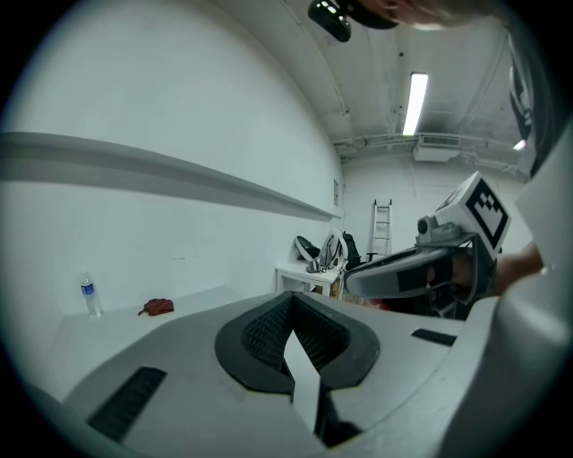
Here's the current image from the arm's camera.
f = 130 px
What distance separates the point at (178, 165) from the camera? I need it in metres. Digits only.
0.484

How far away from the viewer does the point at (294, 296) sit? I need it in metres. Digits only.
0.098

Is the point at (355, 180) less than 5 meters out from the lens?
yes

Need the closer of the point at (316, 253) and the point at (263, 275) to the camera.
point at (263, 275)

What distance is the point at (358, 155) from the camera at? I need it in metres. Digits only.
2.978

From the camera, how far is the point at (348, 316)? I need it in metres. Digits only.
0.062

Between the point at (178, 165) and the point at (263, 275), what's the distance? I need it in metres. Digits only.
0.981

